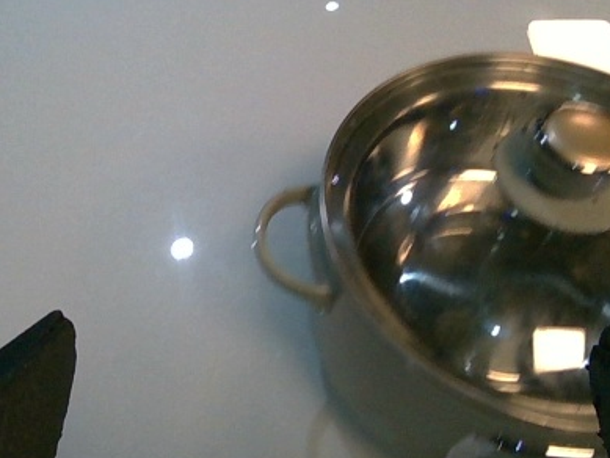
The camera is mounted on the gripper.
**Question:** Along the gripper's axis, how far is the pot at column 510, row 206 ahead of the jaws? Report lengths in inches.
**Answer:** 7.3 inches

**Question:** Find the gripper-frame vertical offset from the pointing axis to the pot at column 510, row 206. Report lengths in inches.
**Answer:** down by 3.2 inches

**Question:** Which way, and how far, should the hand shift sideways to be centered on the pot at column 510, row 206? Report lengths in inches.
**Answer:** right by 4.2 inches

